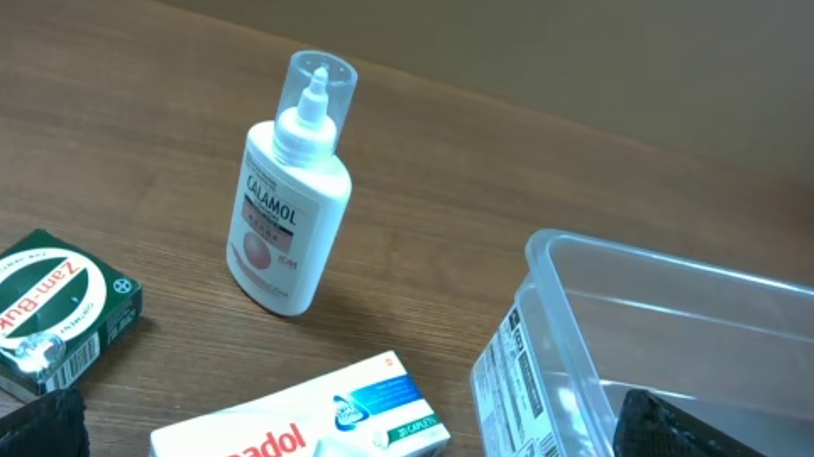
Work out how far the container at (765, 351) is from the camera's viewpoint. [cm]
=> 29.4 cm
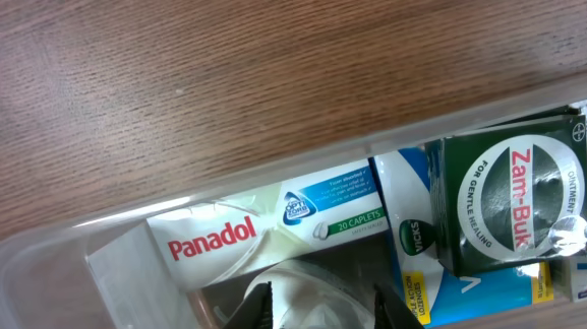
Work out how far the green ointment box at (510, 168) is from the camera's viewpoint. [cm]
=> 13.5 cm
